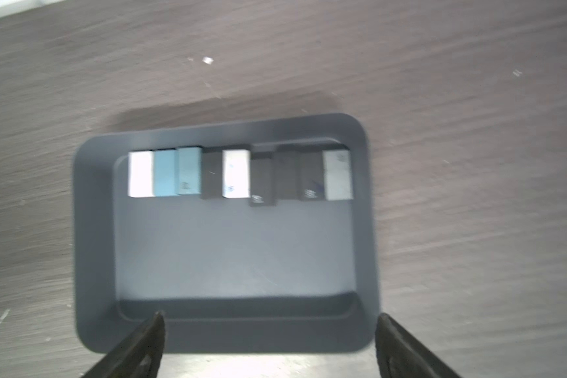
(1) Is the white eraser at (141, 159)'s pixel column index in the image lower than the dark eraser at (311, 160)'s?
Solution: Yes.
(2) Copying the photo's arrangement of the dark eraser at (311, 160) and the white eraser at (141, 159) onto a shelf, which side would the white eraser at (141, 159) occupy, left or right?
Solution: Left.
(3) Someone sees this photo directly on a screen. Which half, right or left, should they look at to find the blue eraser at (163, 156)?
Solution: Left.
